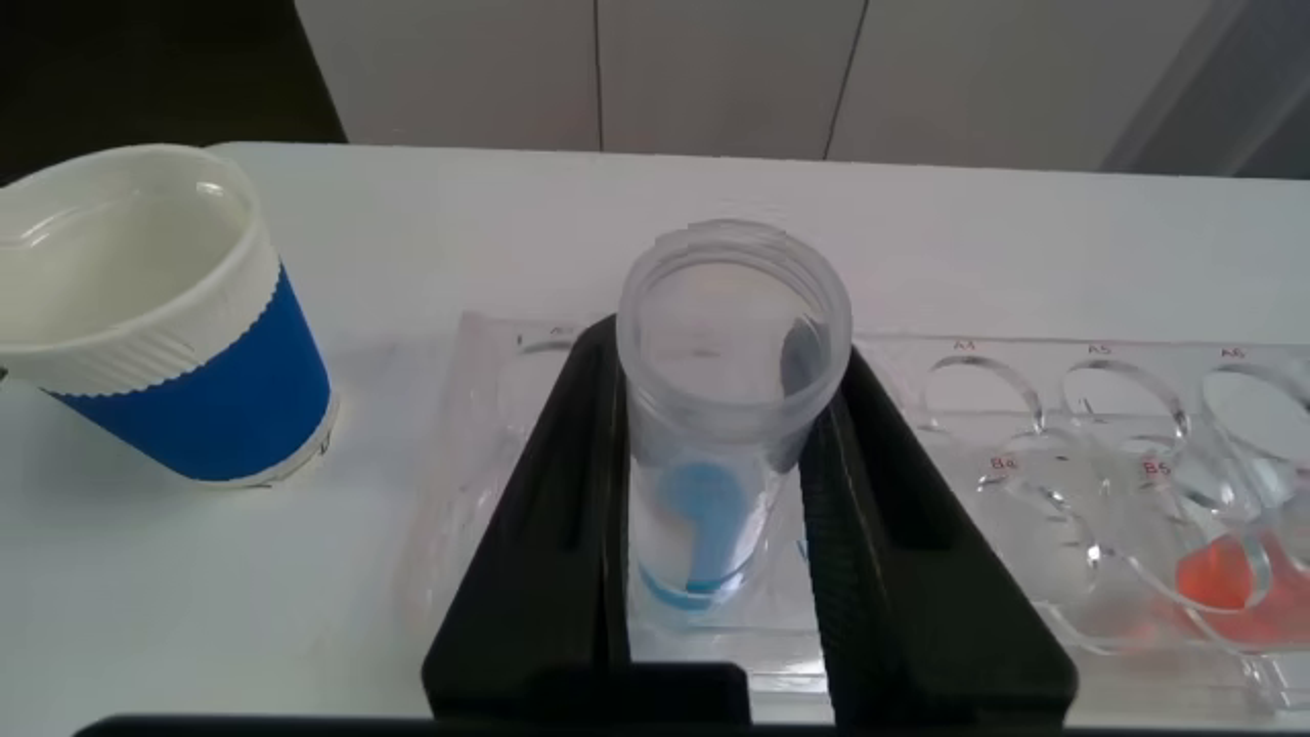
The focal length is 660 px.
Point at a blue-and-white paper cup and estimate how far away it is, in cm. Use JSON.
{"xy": [152, 320], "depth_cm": 15.3}
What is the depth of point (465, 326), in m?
0.266
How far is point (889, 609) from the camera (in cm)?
7.2
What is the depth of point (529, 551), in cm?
7.8
